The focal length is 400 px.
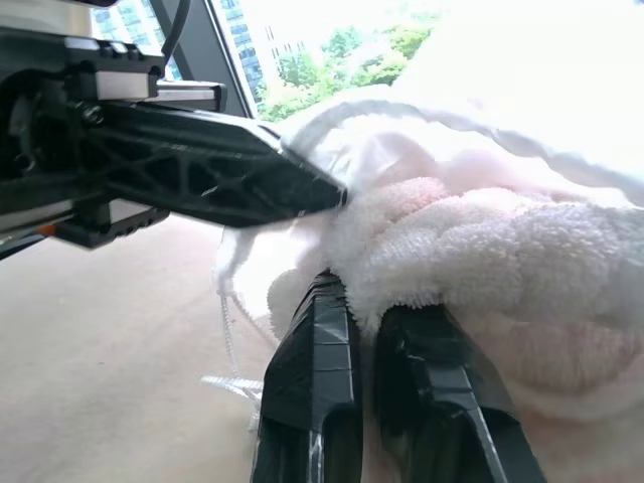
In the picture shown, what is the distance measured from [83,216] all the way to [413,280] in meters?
0.093

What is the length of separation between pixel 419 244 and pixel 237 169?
47mm

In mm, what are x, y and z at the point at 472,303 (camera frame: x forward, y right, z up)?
(66, 26, -10)

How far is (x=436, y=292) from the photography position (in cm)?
6.5

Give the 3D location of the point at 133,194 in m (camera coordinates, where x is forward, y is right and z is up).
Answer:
(0.105, -0.047, 0.012)

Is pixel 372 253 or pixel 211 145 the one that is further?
pixel 211 145

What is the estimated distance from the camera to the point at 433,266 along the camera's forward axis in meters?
0.065

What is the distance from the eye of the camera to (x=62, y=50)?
91mm

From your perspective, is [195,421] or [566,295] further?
[195,421]

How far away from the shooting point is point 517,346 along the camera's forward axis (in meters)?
0.077

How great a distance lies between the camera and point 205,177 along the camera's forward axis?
0.099 meters

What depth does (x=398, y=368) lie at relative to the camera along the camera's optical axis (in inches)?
2.36

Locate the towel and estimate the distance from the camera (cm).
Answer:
(483, 253), 6.4 cm

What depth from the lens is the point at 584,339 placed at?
7.6 cm

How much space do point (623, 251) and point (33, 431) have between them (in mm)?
303

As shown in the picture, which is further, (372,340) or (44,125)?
(44,125)

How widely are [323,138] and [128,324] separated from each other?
269 mm

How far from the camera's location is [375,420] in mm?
67
